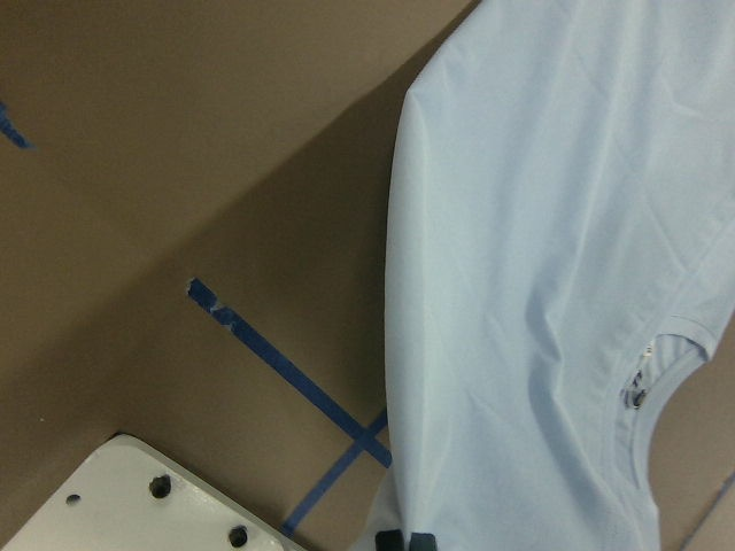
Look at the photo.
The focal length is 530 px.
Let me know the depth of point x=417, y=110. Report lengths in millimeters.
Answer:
Looks like 318 millimeters.
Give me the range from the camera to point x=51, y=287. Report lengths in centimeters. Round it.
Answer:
About 26 centimeters.
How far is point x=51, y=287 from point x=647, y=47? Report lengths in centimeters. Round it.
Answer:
Best guess: 42 centimeters.
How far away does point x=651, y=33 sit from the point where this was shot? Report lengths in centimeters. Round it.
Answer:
Approximately 39 centimeters.
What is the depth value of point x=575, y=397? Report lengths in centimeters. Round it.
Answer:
Depth: 41 centimeters.
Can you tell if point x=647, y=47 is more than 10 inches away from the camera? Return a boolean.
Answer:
true
